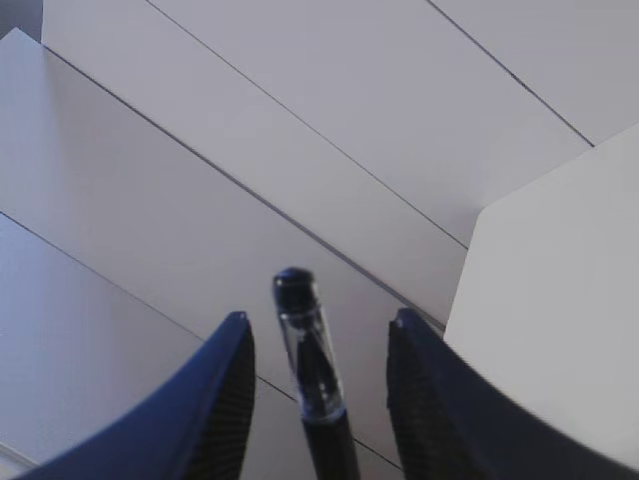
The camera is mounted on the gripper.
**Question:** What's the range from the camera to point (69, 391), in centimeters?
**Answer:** 119.8

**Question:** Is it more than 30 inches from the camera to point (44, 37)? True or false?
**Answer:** true

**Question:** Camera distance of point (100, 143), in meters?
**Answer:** 1.406

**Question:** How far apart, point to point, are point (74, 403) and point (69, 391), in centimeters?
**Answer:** 3.1

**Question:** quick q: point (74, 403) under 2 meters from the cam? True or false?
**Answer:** true

